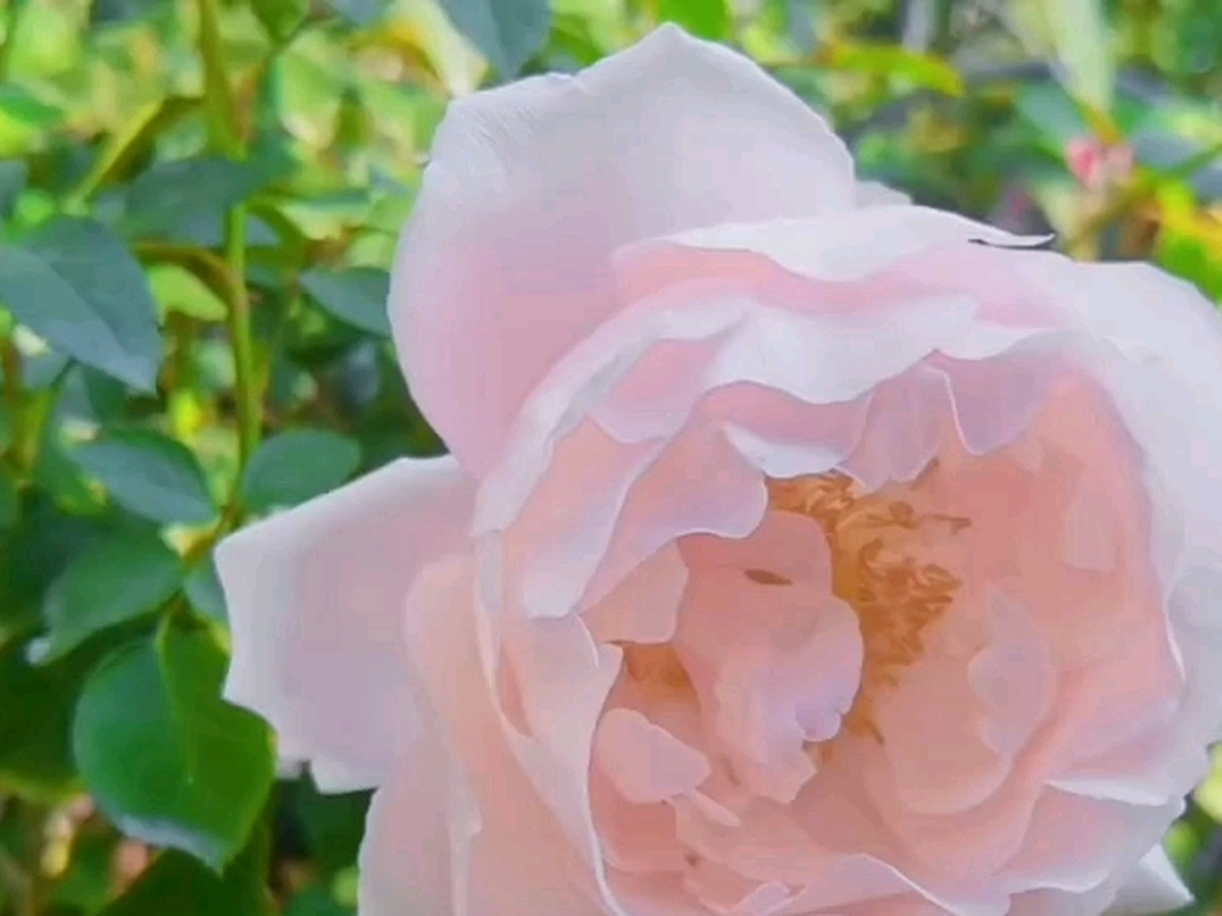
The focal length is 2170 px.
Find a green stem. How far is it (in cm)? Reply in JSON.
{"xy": [240, 340], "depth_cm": 28.7}
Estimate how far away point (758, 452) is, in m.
0.207
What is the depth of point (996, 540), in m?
0.227
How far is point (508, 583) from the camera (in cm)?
20.5
